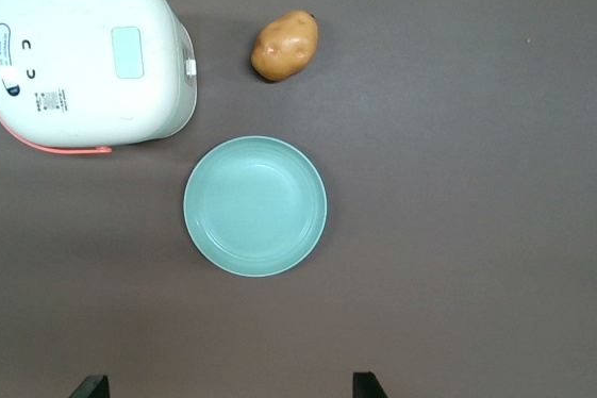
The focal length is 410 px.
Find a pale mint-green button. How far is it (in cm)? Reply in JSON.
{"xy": [125, 36], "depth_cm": 36.9}
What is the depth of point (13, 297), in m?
0.625
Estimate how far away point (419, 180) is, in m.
0.574
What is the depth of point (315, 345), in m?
0.630
